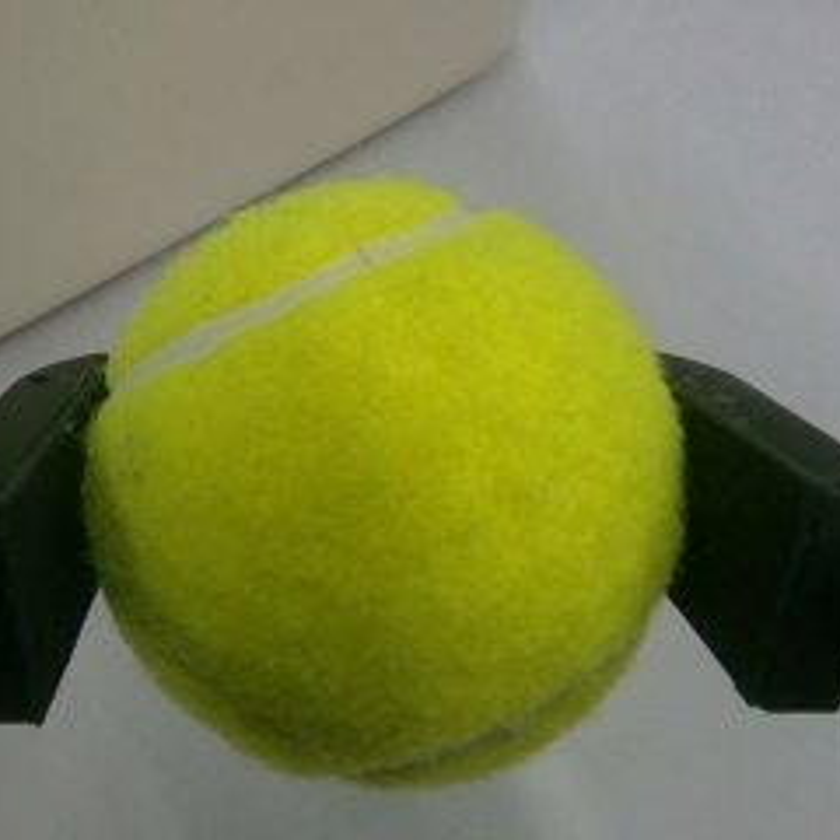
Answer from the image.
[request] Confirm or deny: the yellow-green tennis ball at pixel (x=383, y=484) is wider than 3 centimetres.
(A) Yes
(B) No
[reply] (A)
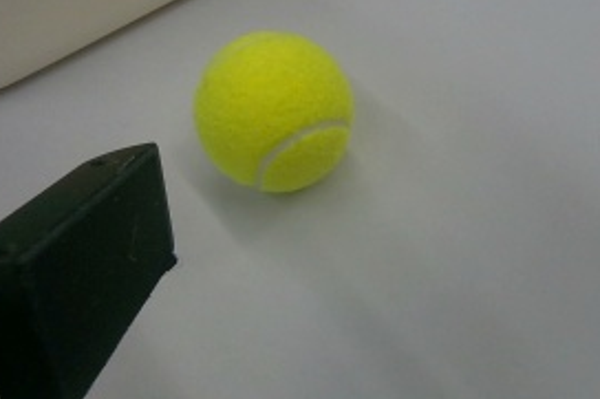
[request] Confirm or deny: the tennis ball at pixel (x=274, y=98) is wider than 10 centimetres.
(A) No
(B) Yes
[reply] (A)
